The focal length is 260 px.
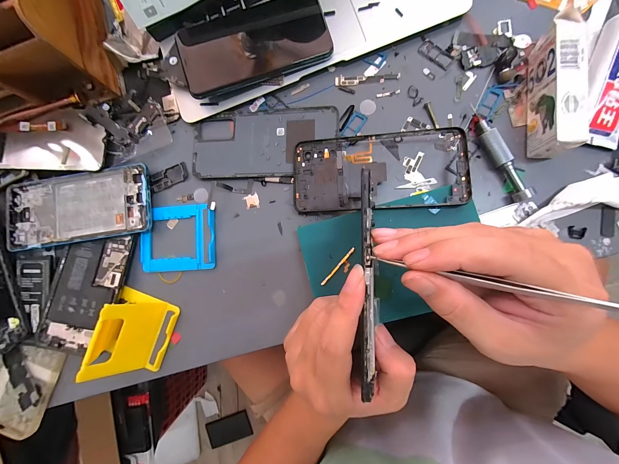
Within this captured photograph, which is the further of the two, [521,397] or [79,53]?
[521,397]

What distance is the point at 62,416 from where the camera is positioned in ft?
1.97

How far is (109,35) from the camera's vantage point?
30.4 cm

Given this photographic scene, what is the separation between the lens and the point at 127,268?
28.3 centimetres

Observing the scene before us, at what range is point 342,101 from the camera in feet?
0.91

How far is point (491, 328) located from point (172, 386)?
87.9 centimetres

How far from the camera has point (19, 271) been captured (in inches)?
11.23

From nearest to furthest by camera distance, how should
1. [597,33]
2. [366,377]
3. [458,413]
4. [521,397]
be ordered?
[366,377] < [597,33] < [458,413] < [521,397]

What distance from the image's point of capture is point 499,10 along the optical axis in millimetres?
268

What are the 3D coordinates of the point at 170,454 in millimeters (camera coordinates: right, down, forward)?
(-487, 778, 914)

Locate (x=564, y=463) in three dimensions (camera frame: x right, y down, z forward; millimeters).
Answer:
(214, 195, 220)

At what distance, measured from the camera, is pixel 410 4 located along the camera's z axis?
0.27 metres

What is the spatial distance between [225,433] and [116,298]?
1.00 meters

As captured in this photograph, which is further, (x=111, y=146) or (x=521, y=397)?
(x=521, y=397)

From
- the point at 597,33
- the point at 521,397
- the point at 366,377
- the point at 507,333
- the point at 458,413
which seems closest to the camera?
the point at 507,333

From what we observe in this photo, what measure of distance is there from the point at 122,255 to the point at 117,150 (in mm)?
117

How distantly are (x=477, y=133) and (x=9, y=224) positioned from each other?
50.0cm

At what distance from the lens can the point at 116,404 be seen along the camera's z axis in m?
0.61

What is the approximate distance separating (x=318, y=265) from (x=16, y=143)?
360 millimetres

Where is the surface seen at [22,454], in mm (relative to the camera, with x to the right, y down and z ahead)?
(-639, 495, 582)

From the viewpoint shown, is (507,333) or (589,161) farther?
(589,161)

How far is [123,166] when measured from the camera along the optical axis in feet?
0.94

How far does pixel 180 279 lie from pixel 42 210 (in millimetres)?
173
